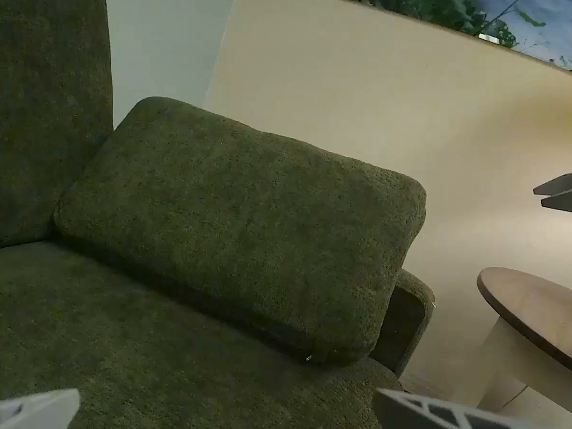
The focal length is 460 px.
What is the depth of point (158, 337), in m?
0.534
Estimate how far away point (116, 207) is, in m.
0.641
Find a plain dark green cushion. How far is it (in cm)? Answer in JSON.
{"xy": [287, 234], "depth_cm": 56.0}
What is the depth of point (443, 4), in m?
1.293
